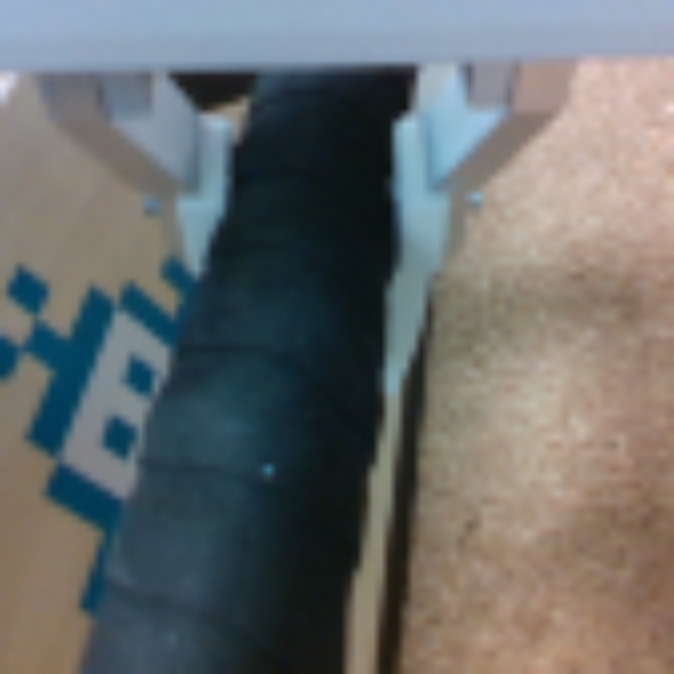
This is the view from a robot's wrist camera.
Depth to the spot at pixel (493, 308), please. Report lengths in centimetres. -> Its depth is about 30.5 centimetres.
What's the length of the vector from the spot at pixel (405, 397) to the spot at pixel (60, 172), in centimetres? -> Roughly 15.0 centimetres.
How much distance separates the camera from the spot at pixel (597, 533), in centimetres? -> Around 23.4 centimetres.
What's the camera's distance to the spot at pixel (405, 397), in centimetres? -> It's 30.6 centimetres away.
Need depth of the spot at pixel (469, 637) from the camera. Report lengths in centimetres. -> Depth: 23.6 centimetres.
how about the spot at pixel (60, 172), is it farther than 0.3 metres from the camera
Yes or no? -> No
